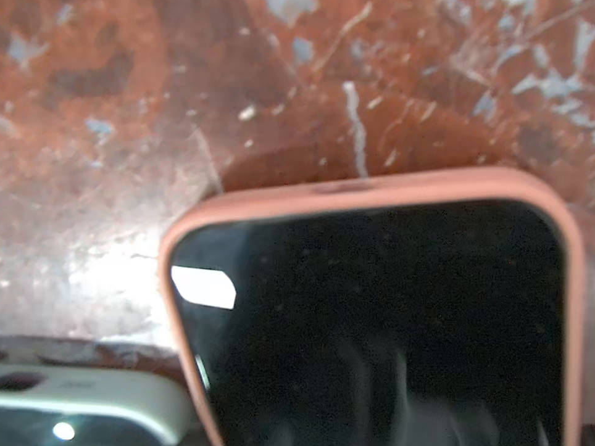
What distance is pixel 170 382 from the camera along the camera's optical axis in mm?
107

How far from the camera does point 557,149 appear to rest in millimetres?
65

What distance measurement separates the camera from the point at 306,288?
0.079m

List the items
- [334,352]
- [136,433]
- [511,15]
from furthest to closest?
1. [136,433]
2. [334,352]
3. [511,15]

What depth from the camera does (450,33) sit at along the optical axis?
63 mm

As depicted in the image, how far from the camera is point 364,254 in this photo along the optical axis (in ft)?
0.241

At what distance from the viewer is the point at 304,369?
0.278ft

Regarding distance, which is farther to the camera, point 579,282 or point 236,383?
point 236,383

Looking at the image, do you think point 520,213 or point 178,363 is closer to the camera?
point 520,213

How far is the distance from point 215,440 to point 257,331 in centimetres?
2.8

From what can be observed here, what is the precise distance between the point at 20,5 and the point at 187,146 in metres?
0.032

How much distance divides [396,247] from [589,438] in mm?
58

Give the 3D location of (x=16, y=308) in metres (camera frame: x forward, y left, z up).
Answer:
(0.107, 0.058, -0.017)

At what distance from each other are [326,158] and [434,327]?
0.116ft

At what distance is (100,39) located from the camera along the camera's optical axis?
7.8cm

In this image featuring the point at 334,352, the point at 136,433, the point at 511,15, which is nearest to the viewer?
the point at 511,15

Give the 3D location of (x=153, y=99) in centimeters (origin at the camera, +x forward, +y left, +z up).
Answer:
(8.0, 2.4, 2.1)

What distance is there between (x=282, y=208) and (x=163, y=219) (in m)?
0.027

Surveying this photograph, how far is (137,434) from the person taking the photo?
0.336ft

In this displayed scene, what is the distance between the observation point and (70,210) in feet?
0.306

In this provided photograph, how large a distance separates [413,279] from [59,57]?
0.070 m

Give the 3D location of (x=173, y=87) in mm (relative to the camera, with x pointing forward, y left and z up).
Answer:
(78, 20, 22)
